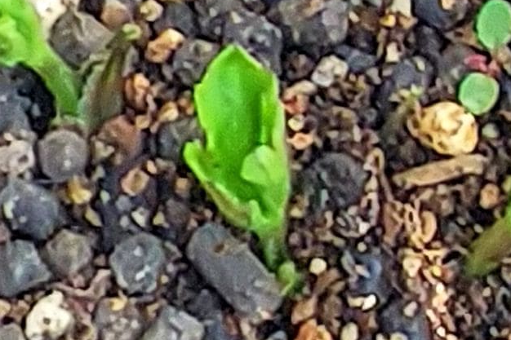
1. Tell me how far into the scene the young sprout near (x=245, y=152) sits, measured from the camera. [inches]
Roughly 7.5 inches.
2. In three-dimensional space, how far apart are the tan pebble near (x=446, y=128) and the light gray gravel chunk near (x=233, y=271), in inches?
Approximately 0.8 inches.
3. Please report the distance between the lens and the plant stem near (x=57, y=80). [inches]
Its depth is about 7.9 inches.
4. Please tell me the depth of the light gray gravel chunk near (x=233, y=271) as seen from the camera. [inches]
Approximately 7.8 inches.
5. I want to know how far the tan pebble near (x=446, y=128) is from the camera. [inches]
It's 8.0 inches away.
6. Give the depth of the spot at pixel (x=165, y=141) relative to the camera. [inches]
Estimated at 8.0 inches.
7. How far away from the viewer does the spot at pixel (x=72, y=288) sit, in inches?
The spot at pixel (x=72, y=288) sits about 7.8 inches away.
